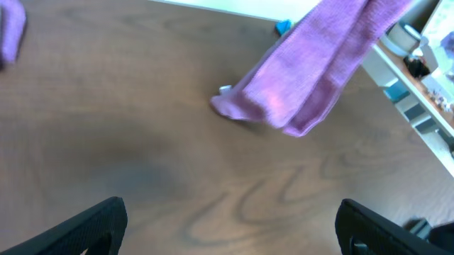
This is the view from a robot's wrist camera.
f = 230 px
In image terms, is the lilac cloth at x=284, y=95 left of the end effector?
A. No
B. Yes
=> A
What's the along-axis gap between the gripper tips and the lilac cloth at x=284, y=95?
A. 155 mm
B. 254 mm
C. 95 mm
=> B
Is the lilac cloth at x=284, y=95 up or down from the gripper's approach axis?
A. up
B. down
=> B
